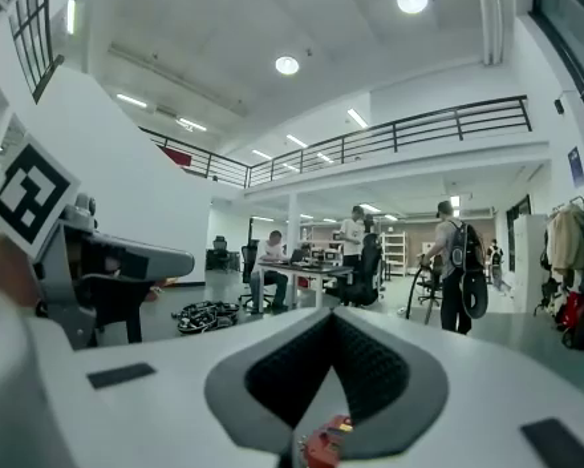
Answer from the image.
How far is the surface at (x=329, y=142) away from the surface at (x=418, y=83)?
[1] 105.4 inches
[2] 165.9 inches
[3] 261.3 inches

[1]

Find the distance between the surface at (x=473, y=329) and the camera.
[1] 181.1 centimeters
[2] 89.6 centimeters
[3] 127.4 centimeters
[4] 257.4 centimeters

[1]

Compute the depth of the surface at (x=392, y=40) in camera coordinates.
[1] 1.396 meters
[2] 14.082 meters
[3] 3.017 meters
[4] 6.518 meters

[3]

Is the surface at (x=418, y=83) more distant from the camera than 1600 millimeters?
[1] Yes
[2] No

[1]

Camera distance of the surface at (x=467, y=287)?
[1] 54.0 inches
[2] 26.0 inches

[1]

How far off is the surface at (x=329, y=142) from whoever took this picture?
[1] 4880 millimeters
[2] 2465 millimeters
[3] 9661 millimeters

[1]

